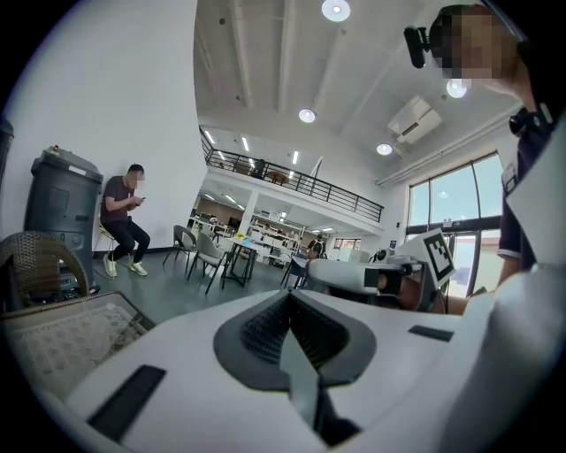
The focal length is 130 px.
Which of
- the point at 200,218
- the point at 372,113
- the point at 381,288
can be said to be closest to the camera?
the point at 381,288

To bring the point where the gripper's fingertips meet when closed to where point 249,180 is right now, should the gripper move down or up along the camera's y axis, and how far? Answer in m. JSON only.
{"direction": "up", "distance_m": 1.658}

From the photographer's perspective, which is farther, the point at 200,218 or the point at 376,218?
the point at 200,218

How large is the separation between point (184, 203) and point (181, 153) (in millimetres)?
1069

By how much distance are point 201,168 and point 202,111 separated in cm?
553.0

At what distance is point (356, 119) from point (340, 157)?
5.644ft

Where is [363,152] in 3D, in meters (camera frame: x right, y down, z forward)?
(3.666, -3.349, 5.156)

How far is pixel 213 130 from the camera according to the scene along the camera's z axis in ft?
19.575

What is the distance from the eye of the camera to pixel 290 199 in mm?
4689

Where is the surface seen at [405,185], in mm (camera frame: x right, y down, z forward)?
(4804, -1589, 4090)

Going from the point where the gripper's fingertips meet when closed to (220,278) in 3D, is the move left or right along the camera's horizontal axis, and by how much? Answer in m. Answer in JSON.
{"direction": "left", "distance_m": 1.161}

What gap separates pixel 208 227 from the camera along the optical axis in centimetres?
288.8

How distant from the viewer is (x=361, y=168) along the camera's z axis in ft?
17.250

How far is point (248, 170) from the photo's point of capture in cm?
506.5

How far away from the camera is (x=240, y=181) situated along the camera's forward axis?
4.651 m

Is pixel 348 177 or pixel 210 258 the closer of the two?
pixel 210 258

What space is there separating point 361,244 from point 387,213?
6.125 feet

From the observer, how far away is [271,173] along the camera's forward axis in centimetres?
510.1

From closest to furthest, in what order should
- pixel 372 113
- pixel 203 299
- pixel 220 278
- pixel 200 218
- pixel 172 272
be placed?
1. pixel 203 299
2. pixel 172 272
3. pixel 220 278
4. pixel 372 113
5. pixel 200 218

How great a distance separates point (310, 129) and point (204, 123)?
5.173 metres

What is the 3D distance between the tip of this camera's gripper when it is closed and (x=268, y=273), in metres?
3.720

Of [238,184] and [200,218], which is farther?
[200,218]

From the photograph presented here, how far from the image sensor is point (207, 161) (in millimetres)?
4916

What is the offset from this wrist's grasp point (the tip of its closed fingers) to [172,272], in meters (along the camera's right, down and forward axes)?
(-1.711, 0.677, 1.528)

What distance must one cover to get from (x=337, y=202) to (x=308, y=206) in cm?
136.5

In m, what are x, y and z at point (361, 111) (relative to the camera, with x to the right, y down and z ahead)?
(2.775, -4.120, 3.516)

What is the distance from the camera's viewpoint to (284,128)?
513.4cm
